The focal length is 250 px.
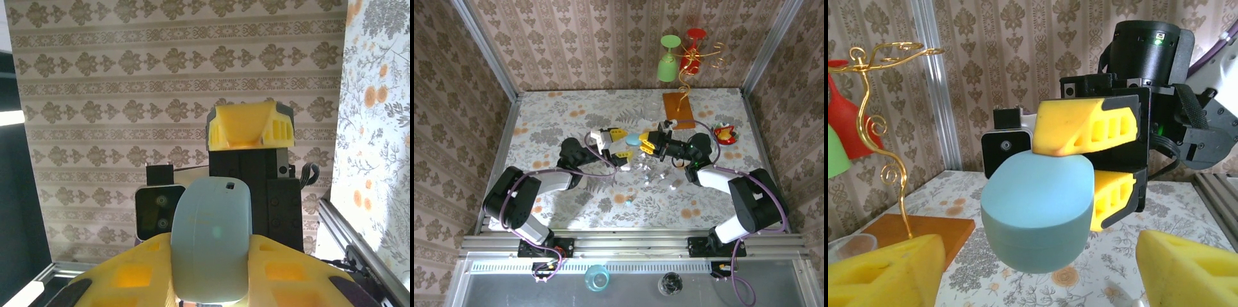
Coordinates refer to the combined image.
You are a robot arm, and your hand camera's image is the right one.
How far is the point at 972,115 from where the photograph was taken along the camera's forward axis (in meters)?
0.783

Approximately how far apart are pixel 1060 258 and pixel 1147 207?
0.504 metres

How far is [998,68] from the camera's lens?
2.324 feet

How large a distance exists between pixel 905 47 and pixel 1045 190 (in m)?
0.326

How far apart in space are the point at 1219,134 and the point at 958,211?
0.505 meters

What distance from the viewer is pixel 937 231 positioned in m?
0.471

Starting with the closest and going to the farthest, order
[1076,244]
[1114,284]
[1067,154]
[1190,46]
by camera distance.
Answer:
[1076,244], [1067,154], [1190,46], [1114,284]

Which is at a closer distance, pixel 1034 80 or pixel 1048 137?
pixel 1048 137

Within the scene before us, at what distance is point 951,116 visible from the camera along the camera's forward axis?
31.52 inches

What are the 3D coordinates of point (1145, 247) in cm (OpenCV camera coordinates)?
(3.8, 3.2, 8.5)

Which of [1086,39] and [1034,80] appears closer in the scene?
[1086,39]

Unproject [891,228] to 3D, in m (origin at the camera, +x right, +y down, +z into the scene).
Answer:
(-0.285, 0.147, 0.491)

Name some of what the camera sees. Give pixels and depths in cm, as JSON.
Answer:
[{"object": "teal charging case", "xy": [1039, 211], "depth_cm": 7.8}]

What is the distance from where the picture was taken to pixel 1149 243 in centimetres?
8.3

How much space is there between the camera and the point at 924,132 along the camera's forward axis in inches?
29.28

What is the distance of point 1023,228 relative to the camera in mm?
73

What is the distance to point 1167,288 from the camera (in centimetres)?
7.3

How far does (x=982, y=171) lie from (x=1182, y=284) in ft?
2.657
